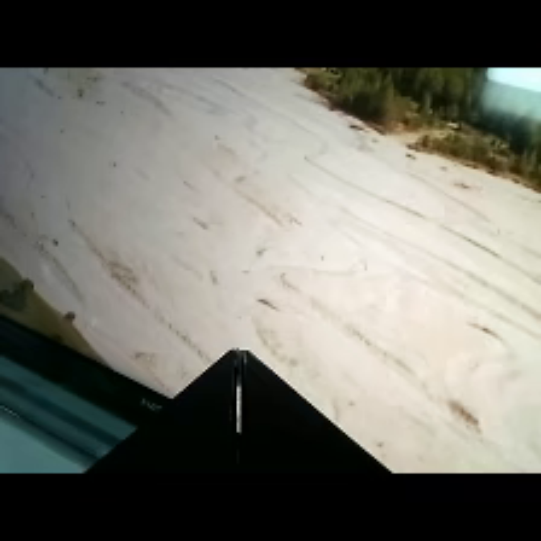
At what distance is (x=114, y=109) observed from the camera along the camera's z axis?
1.240 ft

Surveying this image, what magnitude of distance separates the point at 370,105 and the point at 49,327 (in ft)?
0.876

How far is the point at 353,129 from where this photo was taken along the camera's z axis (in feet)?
1.051

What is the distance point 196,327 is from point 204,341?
0.035 feet

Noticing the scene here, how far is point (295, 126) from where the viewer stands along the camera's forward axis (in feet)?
1.090

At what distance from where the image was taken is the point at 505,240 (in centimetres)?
29.8

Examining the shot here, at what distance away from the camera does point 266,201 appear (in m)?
0.341

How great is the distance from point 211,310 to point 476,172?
0.175 meters

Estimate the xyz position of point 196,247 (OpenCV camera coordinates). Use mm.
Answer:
(-25, -34, 360)

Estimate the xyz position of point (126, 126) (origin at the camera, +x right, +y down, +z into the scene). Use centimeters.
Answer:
(-7.4, -11.8, 37.7)

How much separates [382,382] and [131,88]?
25.3 cm

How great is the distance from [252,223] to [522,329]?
0.165 metres

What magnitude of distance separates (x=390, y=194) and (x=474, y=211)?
1.81 inches

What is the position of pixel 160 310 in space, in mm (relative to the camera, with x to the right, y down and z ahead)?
(-50, 8, 373)

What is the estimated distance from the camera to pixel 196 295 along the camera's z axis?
0.362 metres

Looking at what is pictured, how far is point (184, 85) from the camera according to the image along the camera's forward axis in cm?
35.7

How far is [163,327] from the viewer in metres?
0.373

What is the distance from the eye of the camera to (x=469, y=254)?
30.5 centimetres
